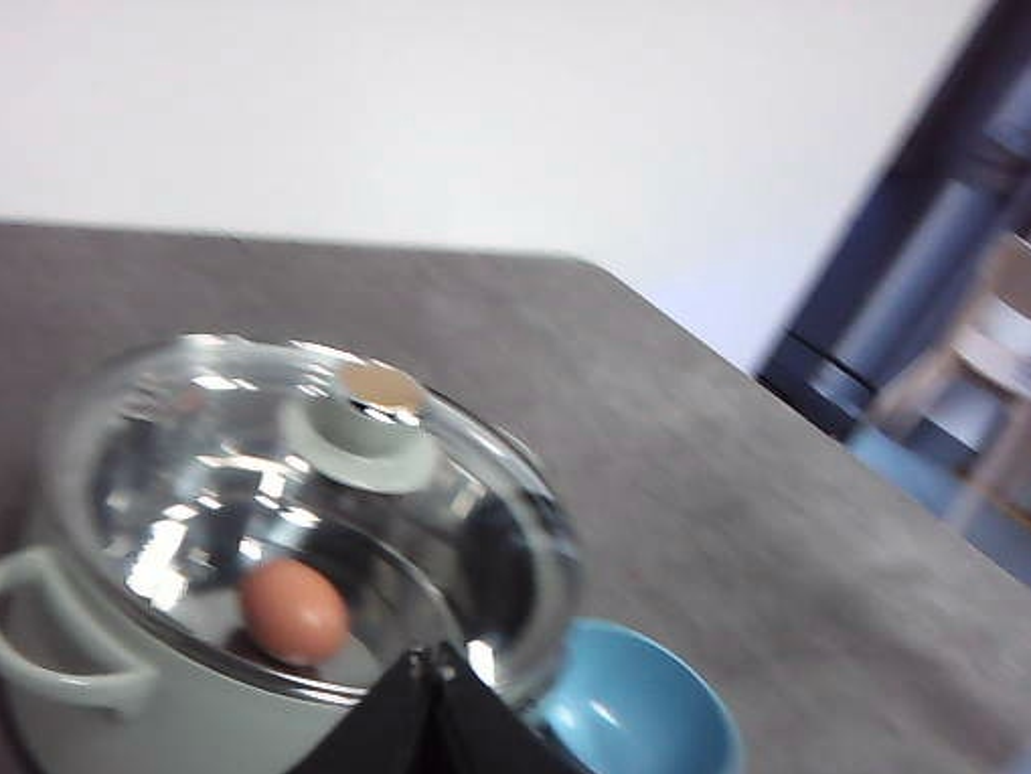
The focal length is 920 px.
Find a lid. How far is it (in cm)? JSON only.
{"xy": [209, 456], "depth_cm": 45.7}
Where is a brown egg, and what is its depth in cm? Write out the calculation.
Location: (296, 612)
Edge pixels: (253, 572), (334, 653)
Apparent size = √((334 - 253)² + (653 - 572)²) = 115 px
Physical size ≈ 5.3 cm
Depth = focal length × physical size / apparent size = 920 × 5.3 / 115 = 42.4 cm
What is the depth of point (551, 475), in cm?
75.5
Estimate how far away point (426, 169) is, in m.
1.017
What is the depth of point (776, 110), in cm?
129.9
